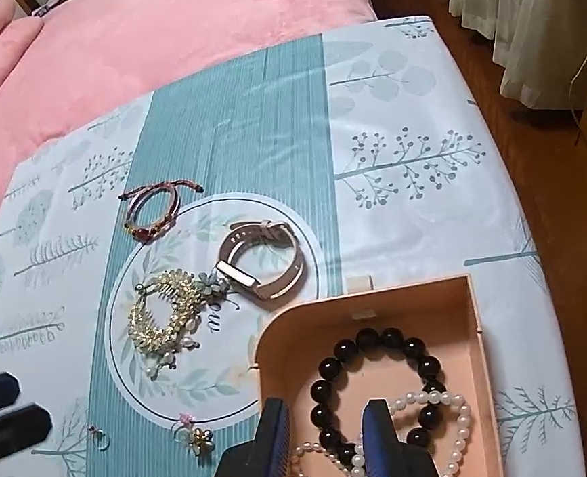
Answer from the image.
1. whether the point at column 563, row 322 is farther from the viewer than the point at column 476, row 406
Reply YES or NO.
YES.
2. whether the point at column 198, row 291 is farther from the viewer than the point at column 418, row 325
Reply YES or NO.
YES.
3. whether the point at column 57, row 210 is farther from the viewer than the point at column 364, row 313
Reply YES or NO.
YES.
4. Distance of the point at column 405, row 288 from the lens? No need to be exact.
0.23 meters.
